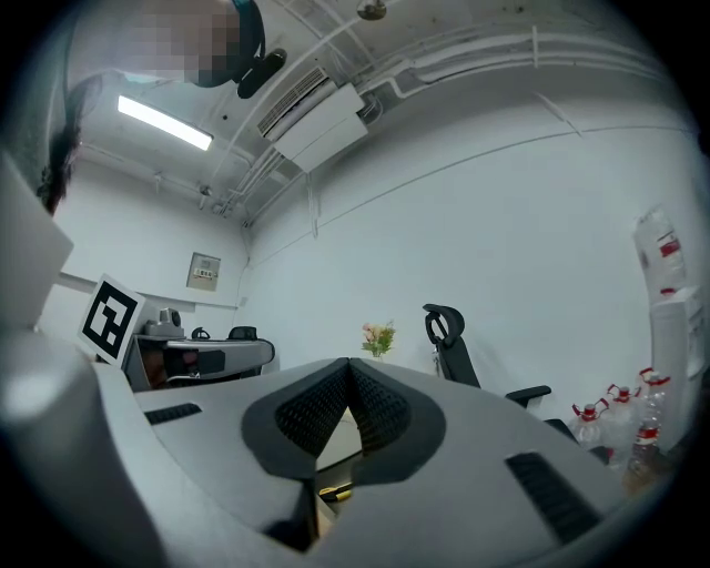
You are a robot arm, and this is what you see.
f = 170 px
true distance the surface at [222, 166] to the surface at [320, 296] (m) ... 2.4
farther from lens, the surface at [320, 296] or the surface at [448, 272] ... surface at [320, 296]
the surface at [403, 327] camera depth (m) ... 1.0
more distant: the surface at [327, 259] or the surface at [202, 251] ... surface at [202, 251]
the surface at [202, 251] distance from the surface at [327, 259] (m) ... 2.3
